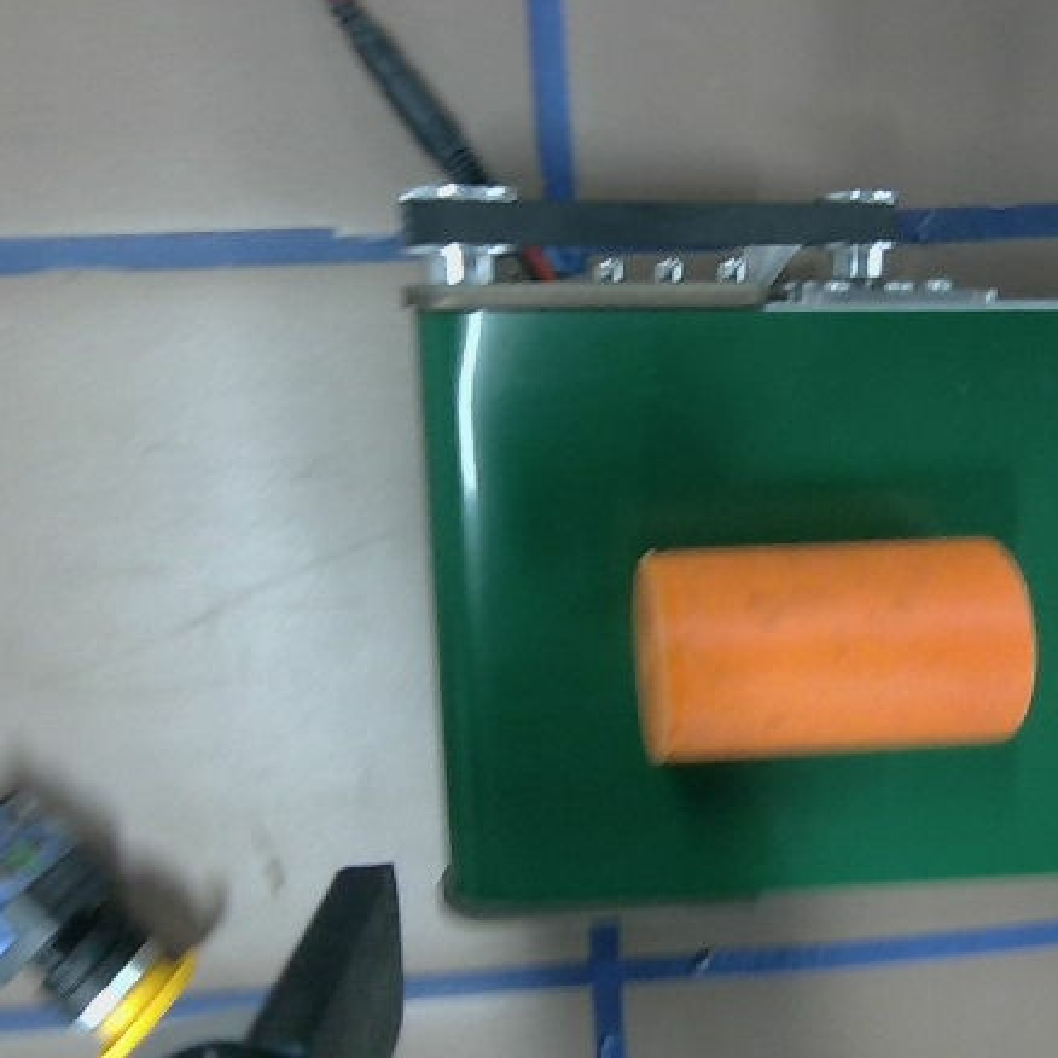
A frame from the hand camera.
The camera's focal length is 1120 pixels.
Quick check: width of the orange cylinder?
4.3 centimeters
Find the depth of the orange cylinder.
22.9 centimeters
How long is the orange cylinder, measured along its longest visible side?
8.3 centimeters
